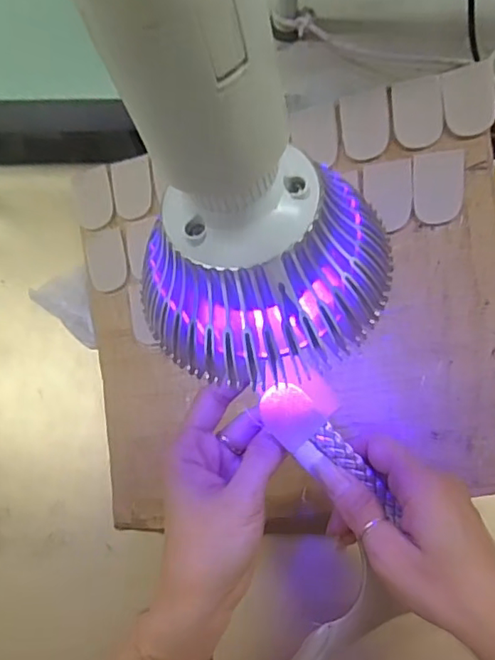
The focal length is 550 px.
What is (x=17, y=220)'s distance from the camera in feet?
1.636

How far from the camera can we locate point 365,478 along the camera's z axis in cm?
28.9

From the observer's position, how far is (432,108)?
39.4 centimetres

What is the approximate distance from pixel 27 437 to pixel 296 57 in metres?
0.376

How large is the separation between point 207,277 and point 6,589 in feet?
1.132

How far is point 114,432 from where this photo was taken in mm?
428

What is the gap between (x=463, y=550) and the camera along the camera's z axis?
0.787 ft

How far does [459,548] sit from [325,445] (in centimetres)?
8.7

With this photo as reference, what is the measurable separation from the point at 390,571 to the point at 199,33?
0.751 feet

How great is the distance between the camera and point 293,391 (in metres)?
0.287

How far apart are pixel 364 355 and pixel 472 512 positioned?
14.5 centimetres

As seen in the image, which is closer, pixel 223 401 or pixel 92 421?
pixel 223 401

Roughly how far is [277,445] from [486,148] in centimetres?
24.4

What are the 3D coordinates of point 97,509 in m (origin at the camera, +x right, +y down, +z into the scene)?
(-0.114, 0.143, 0.412)

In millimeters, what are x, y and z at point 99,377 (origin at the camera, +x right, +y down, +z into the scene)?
(-114, 45, 443)

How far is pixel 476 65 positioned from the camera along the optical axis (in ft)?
1.277

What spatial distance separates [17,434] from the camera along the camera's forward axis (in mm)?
439

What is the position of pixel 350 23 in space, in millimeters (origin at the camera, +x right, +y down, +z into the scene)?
(90, -243, 513)

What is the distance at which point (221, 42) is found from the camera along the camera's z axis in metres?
0.122
